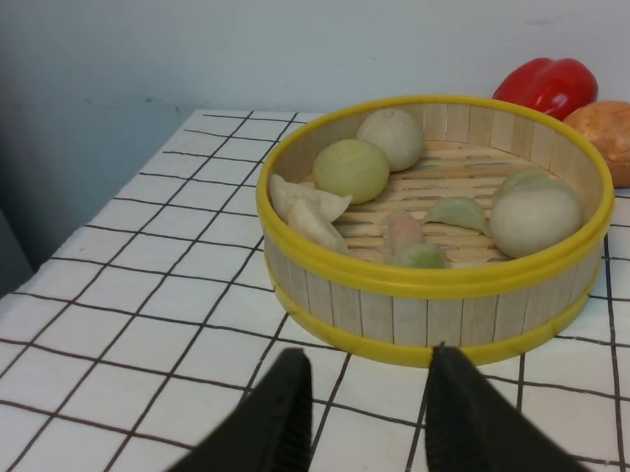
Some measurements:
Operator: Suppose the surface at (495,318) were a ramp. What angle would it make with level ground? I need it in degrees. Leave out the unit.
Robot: 88
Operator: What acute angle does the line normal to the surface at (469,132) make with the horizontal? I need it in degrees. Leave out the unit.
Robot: 2
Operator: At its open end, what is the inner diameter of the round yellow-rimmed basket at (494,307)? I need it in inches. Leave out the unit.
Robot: 8.2
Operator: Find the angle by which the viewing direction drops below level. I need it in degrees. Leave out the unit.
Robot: 37
